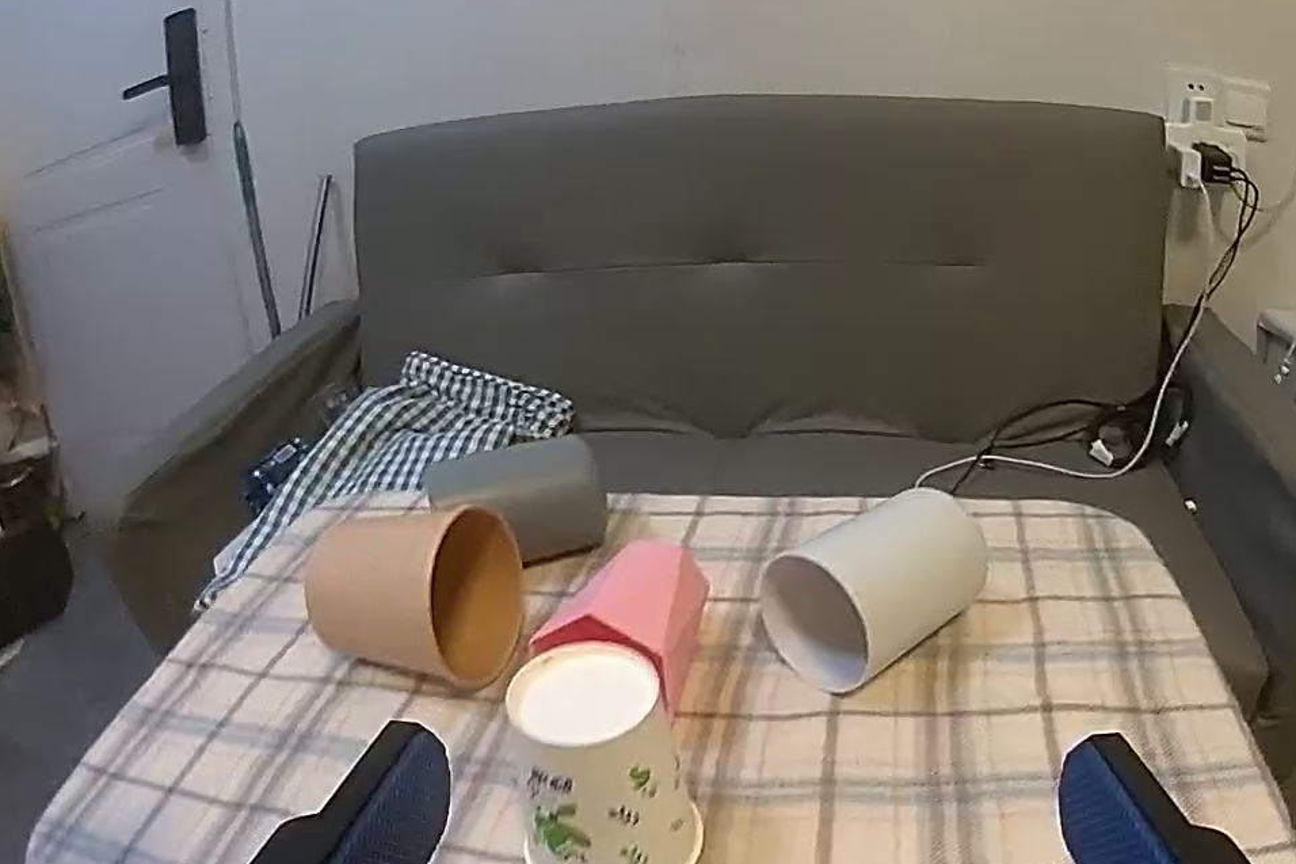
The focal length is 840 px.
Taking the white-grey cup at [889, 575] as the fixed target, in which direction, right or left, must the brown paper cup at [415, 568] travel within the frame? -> Right.
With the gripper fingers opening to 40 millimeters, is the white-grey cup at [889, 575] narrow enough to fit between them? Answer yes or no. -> No.
